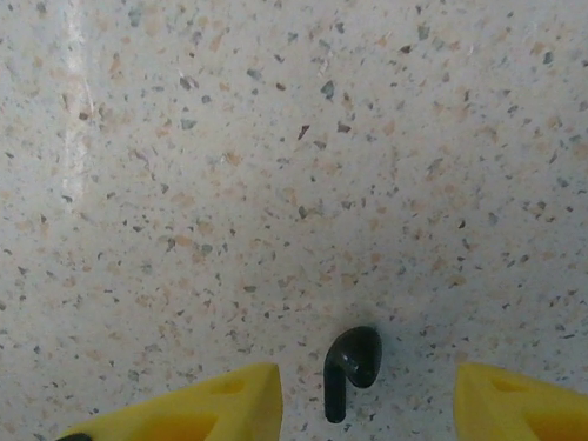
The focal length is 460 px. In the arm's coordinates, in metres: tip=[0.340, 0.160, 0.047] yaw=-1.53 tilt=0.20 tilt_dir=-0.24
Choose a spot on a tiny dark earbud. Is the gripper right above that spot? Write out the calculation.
Tiny dark earbud: pixel (354, 355)
Where the gripper would land: (358, 304)
Gap right in the image ≈ -0.001 m
Gap up in the image ≈ -0.010 m
Image right, in the arm's axes = (cos(yaw), sin(yaw)) = (cos(-1.53), sin(-1.53)) = (0.041, -0.999)
Image up, in the arm's axes = (-sin(yaw), cos(yaw)) = (0.999, 0.041)
Move = gap right × image right + gap up × image up = -0.001 × (0.041, -0.999) + (-0.010) × (0.999, 0.041) = (-0.010, 0.001) m
Target = tip + move = (0.340, 0.160) + (-0.010, 0.001) = (0.330, 0.161) m
Distance to move = √((-0.010)² + 0.001²) = 0.010 m
Lined up (within 0.02 m)? 0.010 < 0.02, so yes
